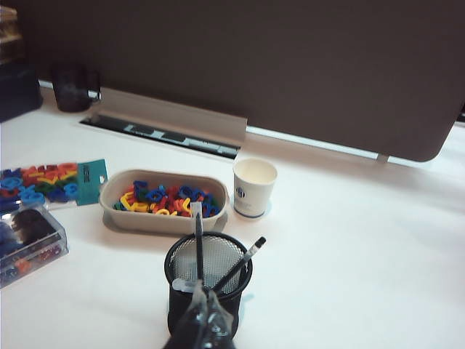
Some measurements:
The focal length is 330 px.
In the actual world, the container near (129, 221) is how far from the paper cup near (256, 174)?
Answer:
0.210 m
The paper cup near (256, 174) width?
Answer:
0.059 m
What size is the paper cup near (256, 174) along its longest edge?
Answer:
0.095 m
